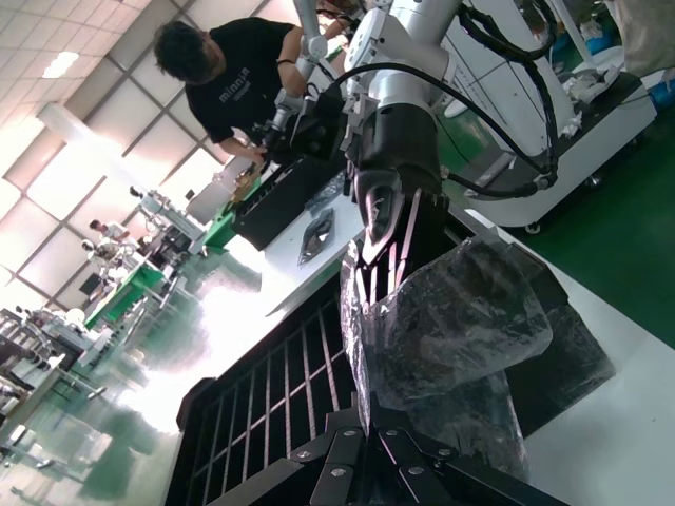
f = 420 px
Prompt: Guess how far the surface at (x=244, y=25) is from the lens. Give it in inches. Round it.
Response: 63

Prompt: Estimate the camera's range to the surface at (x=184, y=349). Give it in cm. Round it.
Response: 391

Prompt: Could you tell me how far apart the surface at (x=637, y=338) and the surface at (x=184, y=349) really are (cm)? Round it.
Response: 400

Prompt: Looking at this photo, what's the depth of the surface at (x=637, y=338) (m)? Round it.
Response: 0.42

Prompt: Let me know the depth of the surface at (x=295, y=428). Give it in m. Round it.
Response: 0.52

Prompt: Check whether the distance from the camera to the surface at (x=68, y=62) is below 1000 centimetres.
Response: yes

